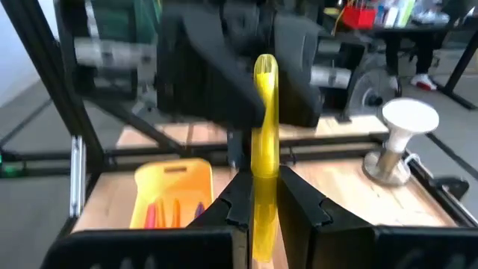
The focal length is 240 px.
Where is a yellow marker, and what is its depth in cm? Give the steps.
Pixel: (263, 142)
Opposite edges: (251, 161), (278, 161)
Size in the image = 278 − 251 = 27 px
True size ≈ 1.1 cm
Distance = focal length × true size ÷ size in the image = 240 × 1.1 ÷ 27 = 9.8 cm
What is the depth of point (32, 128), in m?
2.208
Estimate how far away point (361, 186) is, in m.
0.535
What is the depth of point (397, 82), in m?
2.030
